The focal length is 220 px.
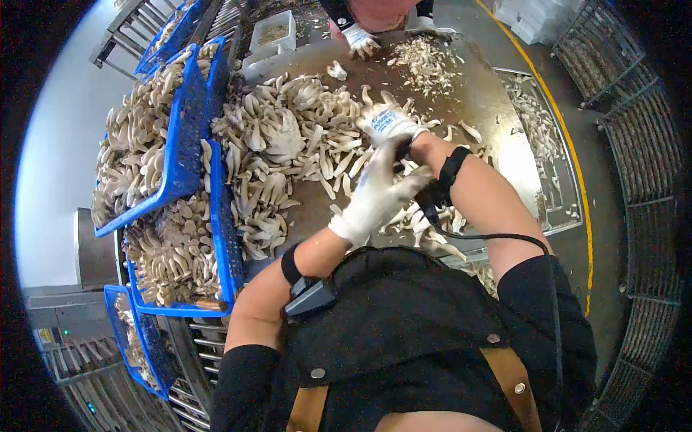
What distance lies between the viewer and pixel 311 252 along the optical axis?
27.5 centimetres

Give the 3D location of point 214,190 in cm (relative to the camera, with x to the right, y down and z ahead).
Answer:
(-35.1, -8.2, 47.6)

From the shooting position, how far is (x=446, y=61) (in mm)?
599

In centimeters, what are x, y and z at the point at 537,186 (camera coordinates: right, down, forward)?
(61.5, -12.2, 54.2)

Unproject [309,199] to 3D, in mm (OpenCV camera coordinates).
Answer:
(-123, -67, 620)

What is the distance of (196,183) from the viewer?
0.460 meters

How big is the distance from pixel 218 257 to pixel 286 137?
0.348 m

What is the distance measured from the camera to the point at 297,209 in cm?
61.9

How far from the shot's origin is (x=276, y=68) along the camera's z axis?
68.6cm

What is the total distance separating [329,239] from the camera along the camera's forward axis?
10.82 inches

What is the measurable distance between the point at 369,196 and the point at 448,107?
539 millimetres

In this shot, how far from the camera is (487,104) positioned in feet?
1.851

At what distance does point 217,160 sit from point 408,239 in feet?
1.793

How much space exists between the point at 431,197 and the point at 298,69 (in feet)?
2.409

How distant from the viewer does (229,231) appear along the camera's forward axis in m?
0.564

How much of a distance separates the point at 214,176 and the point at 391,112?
0.449 metres

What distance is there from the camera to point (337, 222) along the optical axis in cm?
28.4
